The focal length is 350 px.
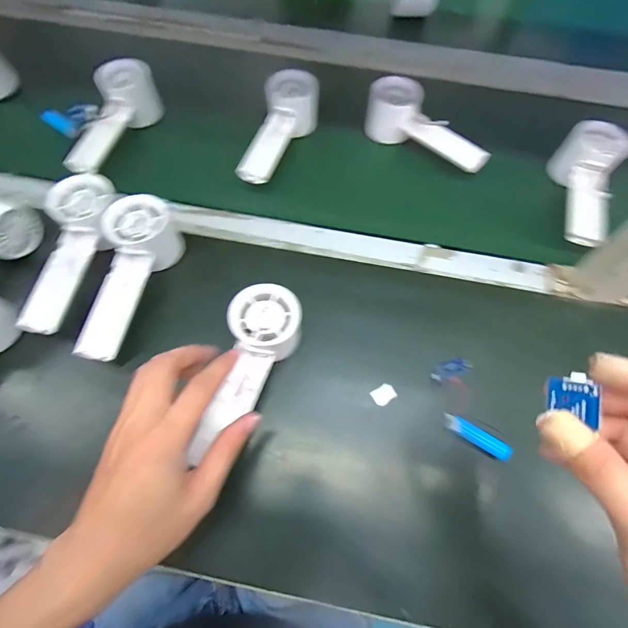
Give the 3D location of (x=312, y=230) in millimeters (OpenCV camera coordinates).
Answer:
(-2, -98, 417)

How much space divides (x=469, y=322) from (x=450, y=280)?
0.161 ft

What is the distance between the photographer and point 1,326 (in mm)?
324

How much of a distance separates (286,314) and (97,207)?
22.6 centimetres

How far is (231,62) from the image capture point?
522mm

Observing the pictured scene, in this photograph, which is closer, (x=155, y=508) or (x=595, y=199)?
(x=155, y=508)

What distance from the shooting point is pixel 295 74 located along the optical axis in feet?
1.424

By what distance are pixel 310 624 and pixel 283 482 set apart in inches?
6.81

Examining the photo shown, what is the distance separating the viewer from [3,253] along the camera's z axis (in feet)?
1.177

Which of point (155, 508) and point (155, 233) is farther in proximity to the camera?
point (155, 233)

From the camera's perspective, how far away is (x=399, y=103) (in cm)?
44.2

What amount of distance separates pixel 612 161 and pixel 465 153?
16.6cm

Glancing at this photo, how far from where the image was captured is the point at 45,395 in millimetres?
370

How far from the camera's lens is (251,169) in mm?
415

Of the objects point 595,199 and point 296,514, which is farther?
point 595,199

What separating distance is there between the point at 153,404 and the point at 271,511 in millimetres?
197

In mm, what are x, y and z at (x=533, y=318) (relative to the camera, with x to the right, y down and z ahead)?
(226, 5, 366)

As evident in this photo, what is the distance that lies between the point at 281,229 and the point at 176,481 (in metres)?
0.295

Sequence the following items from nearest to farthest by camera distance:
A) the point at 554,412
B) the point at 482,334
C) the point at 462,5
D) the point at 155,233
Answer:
the point at 554,412 → the point at 155,233 → the point at 482,334 → the point at 462,5

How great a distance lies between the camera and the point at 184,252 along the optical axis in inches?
15.22

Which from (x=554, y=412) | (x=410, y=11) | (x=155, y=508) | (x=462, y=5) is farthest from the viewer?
(x=462, y=5)

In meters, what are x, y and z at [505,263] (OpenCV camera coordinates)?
(0.215, -0.056, 0.397)

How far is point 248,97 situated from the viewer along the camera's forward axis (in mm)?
556
